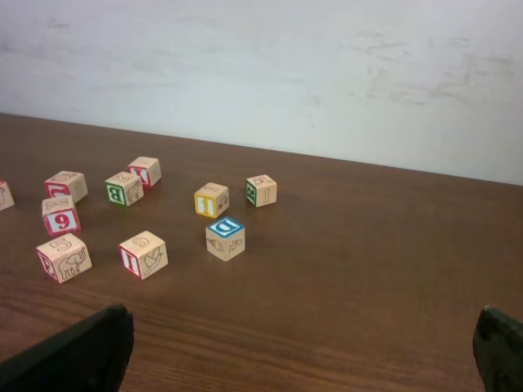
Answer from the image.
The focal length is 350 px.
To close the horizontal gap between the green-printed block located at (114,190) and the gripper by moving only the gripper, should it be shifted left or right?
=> Left.
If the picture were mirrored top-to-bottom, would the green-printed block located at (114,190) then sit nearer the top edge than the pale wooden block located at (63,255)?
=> No.
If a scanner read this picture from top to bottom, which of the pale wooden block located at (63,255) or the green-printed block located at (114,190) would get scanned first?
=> The green-printed block.
